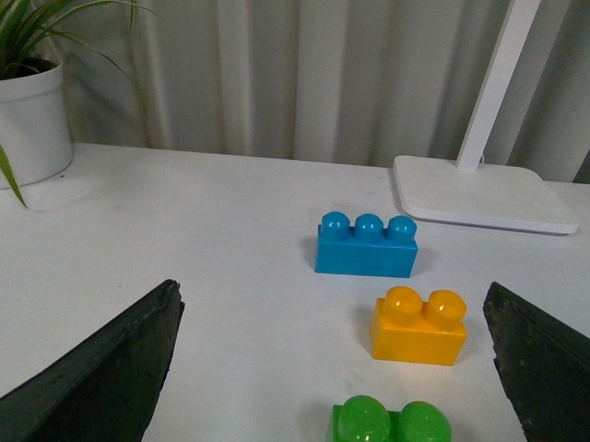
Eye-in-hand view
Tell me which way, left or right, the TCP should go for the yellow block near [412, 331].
Right
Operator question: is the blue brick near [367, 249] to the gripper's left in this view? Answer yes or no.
No
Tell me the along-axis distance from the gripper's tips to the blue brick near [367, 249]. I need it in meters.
0.214 meters
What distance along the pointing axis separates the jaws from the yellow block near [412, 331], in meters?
0.114 meters
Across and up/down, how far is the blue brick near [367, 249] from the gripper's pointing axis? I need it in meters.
0.059 meters right, then 0.128 meters down
